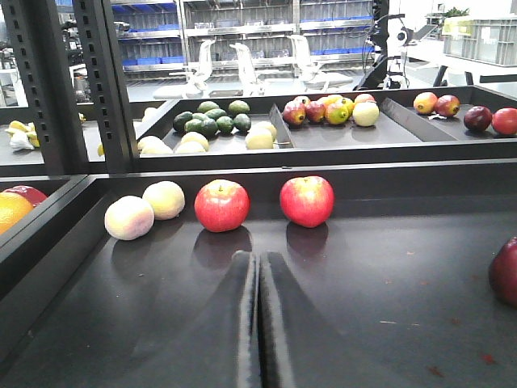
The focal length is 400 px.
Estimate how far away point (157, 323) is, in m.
0.508
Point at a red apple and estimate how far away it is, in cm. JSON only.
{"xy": [308, 196], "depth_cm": 68.5}
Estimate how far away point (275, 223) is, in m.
0.746
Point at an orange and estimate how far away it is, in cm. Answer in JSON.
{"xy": [14, 206], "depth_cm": 69.9}
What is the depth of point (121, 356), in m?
0.463
